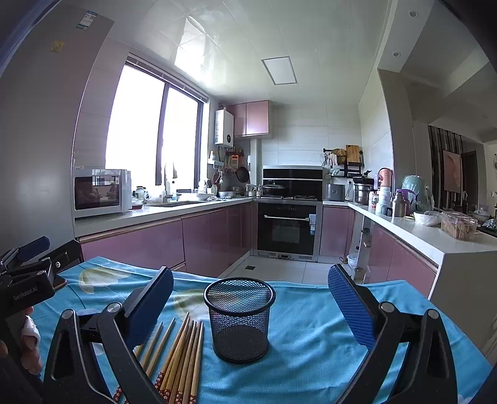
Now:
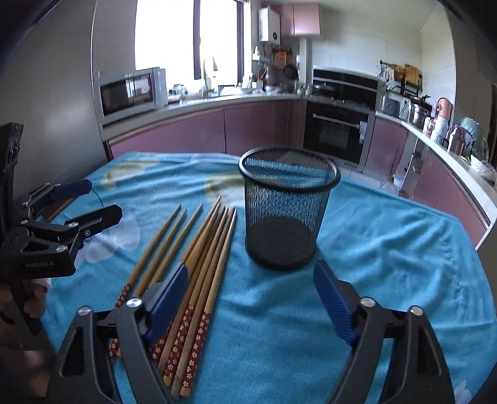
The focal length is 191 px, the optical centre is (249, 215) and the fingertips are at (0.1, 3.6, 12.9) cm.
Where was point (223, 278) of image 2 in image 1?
[201, 373]
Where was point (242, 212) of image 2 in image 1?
[208, 324]
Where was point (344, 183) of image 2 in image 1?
[290, 288]
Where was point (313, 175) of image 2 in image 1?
[256, 295]
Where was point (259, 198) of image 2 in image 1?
[220, 318]
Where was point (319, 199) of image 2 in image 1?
[263, 313]
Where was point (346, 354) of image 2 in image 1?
out of view
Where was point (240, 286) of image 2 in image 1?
[214, 376]
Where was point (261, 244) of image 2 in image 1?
[226, 348]
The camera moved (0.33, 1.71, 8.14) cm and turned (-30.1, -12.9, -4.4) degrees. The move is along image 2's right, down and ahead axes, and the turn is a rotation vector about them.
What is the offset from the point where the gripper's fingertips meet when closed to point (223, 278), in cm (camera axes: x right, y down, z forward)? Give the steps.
In image 1: (201, 373)
Lens distortion: too large to triangulate
Estimated depth: about 18.1 cm
Right of the camera: about -2.5 cm
Down from the camera: about 6.3 cm
Offset = (right, down, depth) - fingertips = (-2.5, 6.3, 18.1) - (0.1, 3.6, 12.9) = (-2.6, 2.7, 5.2) cm
Between the fingers? no
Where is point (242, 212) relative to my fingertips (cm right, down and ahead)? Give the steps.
In image 1: (208, 324)
Lens distortion: too large to triangulate
Estimated depth: about 26.4 cm
Right of the camera = (x - centre x) * depth / focal length = (242 - 249) * 26.4 / 191 = -1.0 cm
Down from the camera = (y - centre y) * depth / focal length = (212 - 215) * 26.4 / 191 = -0.4 cm
Offset = (right, down, depth) - fingertips = (-1.0, -0.4, 26.4) - (0.1, 3.6, 12.9) = (-1.1, -4.0, 13.5) cm
Between the fingers? no
